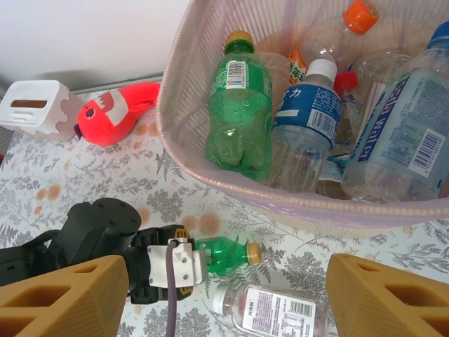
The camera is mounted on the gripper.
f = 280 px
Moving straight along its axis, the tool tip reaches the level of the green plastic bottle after 0.240 meters.
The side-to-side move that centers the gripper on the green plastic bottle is 0.004 meters right.
